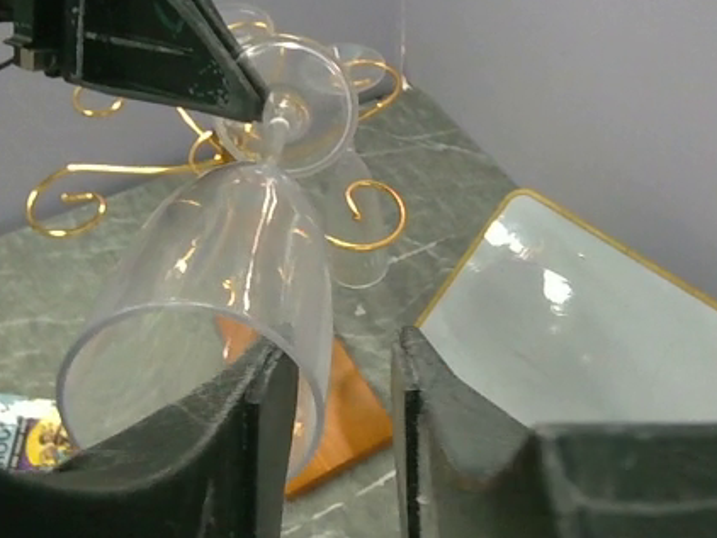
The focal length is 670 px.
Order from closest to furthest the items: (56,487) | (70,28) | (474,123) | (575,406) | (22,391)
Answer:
(56,487)
(70,28)
(575,406)
(22,391)
(474,123)

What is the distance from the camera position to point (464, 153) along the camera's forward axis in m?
0.90

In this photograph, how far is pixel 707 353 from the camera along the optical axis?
55.4cm

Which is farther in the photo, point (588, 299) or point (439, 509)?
point (588, 299)

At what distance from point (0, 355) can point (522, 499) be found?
2.607 feet

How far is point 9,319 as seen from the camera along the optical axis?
75.8cm

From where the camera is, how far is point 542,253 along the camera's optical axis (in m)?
0.63

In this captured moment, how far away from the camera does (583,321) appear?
0.60m

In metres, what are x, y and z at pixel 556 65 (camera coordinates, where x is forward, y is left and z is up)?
(0.699, -0.210, 0.216)

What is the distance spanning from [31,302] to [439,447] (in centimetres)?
78.9

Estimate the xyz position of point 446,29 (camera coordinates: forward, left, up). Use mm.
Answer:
(862, -114, 313)

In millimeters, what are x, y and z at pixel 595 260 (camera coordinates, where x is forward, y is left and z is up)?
(609, -218, 8)

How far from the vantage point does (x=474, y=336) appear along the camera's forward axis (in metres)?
0.65

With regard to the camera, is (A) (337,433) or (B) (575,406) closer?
(B) (575,406)

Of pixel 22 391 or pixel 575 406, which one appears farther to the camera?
pixel 22 391

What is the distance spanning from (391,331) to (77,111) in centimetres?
46.6

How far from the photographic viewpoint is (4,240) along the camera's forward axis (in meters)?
0.84

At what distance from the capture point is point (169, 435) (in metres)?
0.08

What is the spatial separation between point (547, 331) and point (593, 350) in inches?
1.73

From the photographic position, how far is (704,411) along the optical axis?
0.55m

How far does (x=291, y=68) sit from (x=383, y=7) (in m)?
0.68

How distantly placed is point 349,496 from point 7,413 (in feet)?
1.13

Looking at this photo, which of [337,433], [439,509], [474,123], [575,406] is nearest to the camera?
[439,509]
